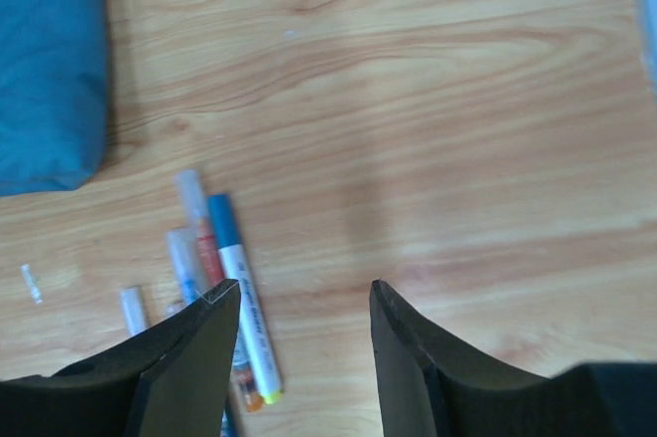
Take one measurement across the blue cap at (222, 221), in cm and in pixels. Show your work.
Real size ≈ 2.9 cm
Edges: (216, 195), (229, 245)
Apparent size = √((229 - 216)² + (245 - 195)²) = 52 px
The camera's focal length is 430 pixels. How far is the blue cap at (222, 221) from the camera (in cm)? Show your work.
Distance from the camera = focal length · real size / apparent size = 430 · 2.9 / 52 = 24.0 cm
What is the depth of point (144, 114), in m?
0.256
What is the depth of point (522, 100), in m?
0.235
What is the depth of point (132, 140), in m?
0.257
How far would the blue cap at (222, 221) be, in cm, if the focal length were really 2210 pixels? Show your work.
Distance from the camera = focal length · real size / apparent size = 2210 · 2.9 / 52 = 123.2 cm
